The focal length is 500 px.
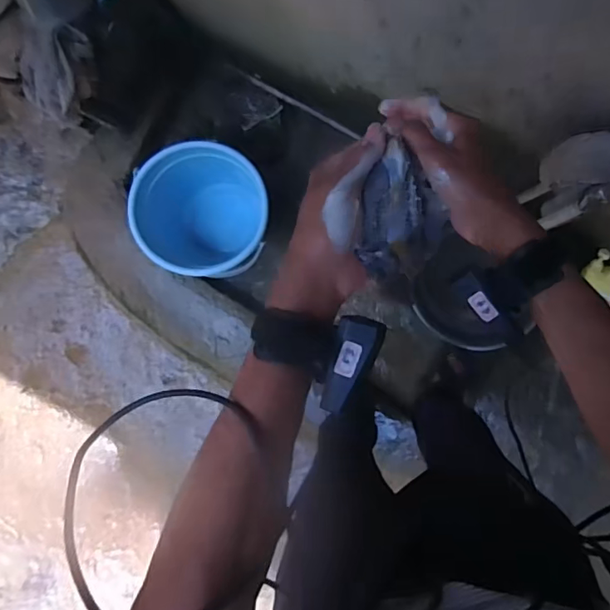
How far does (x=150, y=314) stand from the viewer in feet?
4.831

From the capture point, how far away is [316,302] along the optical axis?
37.9cm

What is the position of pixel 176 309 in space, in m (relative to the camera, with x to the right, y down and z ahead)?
(-0.327, 0.001, 1.438)

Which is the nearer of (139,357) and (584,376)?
(584,376)

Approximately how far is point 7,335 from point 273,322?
142.8 cm

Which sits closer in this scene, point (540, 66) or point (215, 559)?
point (215, 559)

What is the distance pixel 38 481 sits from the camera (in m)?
1.611

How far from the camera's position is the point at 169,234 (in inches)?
52.12

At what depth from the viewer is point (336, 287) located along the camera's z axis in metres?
0.387

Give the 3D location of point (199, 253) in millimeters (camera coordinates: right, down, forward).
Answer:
(-262, -143, 1382)

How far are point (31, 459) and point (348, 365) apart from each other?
1511 millimetres

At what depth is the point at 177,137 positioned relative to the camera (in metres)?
1.497

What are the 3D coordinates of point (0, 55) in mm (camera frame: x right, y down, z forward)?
(-632, -538, 1142)

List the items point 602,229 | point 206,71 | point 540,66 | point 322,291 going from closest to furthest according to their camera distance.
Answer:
point 322,291 < point 540,66 < point 602,229 < point 206,71

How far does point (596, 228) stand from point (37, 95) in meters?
1.319

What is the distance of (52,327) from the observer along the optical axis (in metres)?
1.571

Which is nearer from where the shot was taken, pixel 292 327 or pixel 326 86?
pixel 292 327

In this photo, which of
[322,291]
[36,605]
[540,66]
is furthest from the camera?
[36,605]

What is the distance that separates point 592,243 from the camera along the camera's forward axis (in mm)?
1151

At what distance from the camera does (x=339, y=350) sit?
37.2cm

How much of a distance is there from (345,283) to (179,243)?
102.4 centimetres

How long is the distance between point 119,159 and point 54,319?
1.607 ft

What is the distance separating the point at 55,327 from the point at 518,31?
1428 millimetres
